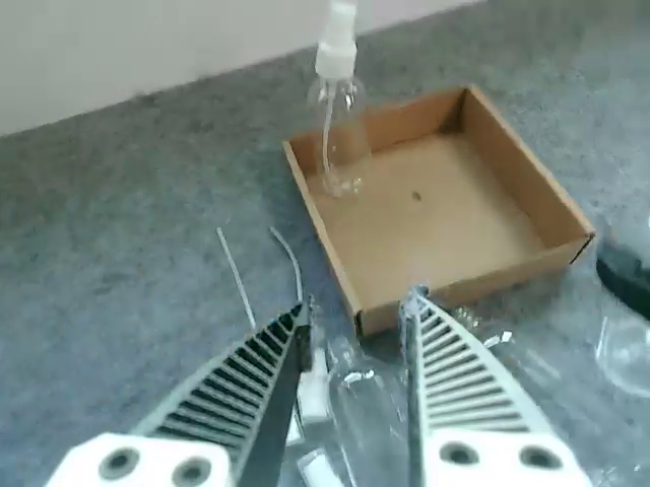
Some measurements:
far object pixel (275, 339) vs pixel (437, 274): Pixel (437, 274)
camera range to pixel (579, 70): 404 millimeters
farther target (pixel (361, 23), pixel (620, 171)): Pixel (361, 23)
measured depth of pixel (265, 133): 396 millimeters
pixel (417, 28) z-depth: 457 millimeters
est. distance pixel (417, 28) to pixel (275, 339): 430 millimeters
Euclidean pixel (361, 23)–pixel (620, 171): 270 millimeters
